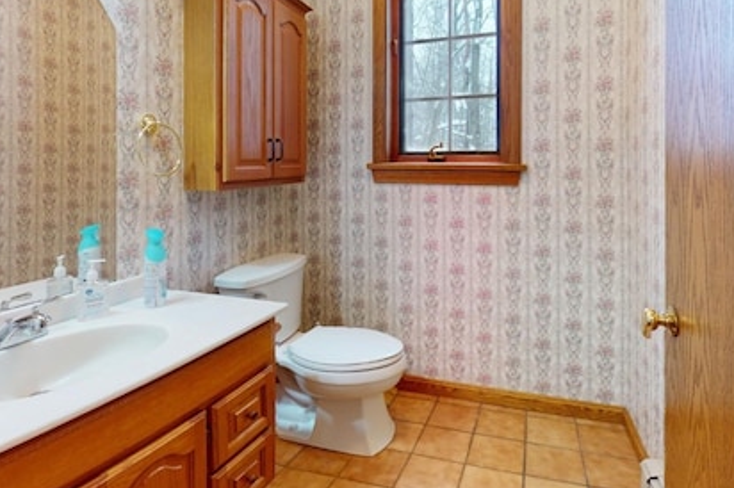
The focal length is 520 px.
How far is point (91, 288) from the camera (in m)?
1.508
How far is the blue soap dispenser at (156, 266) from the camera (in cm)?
165.0
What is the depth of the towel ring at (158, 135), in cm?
186.9
